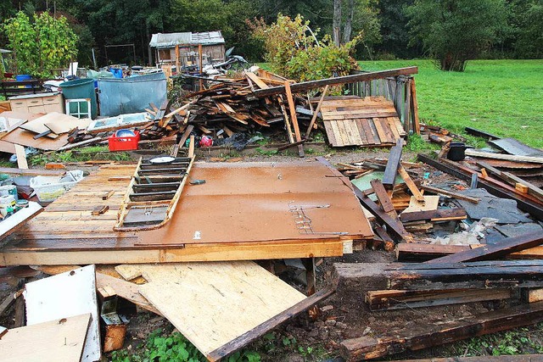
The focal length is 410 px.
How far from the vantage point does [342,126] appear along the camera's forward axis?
9.54 meters

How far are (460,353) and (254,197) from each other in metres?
2.53

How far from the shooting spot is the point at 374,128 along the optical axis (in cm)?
952

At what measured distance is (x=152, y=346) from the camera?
3.27m

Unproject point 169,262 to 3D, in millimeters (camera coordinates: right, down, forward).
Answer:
(-937, 747, 3758)

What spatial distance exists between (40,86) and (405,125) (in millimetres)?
12236

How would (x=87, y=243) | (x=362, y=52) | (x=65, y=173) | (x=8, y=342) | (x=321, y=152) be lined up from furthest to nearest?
(x=362, y=52), (x=321, y=152), (x=65, y=173), (x=87, y=243), (x=8, y=342)

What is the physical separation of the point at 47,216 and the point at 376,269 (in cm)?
341

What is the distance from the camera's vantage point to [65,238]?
3859 millimetres

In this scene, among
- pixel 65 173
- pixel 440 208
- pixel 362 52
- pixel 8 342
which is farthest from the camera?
pixel 362 52

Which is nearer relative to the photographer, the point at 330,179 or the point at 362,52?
the point at 330,179

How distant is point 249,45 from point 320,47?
26569mm

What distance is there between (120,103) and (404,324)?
10893 mm

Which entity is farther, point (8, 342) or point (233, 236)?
point (233, 236)

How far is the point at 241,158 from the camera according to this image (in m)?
8.95

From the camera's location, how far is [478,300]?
3521mm

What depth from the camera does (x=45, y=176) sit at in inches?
263

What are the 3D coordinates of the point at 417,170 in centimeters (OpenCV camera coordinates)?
(259, -18, 725)

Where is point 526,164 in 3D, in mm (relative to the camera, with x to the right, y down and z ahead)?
(4294, -286, 6902)

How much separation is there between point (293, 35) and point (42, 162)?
9.36m

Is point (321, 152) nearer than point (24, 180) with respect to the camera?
No

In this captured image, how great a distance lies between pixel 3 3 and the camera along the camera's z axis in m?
32.4

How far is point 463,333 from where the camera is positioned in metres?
3.18
